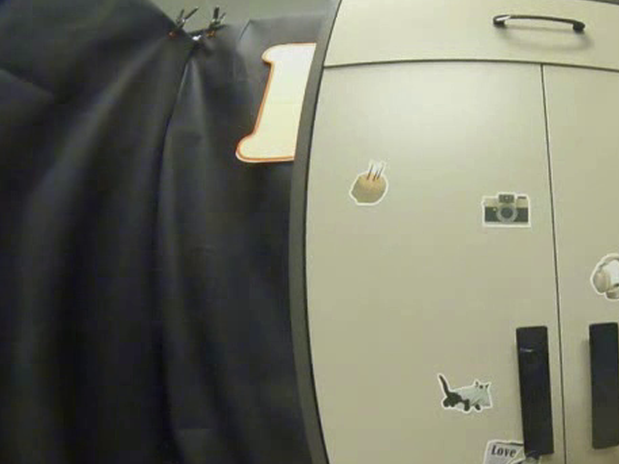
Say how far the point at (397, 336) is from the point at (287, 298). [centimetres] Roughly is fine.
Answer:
45 cm
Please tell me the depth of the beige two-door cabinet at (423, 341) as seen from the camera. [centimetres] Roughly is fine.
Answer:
38 cm
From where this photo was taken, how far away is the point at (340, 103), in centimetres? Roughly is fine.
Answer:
46 cm
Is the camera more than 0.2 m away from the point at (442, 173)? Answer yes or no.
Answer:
yes
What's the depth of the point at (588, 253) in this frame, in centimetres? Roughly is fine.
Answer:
34 cm
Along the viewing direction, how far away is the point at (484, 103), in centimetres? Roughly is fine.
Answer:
41 cm
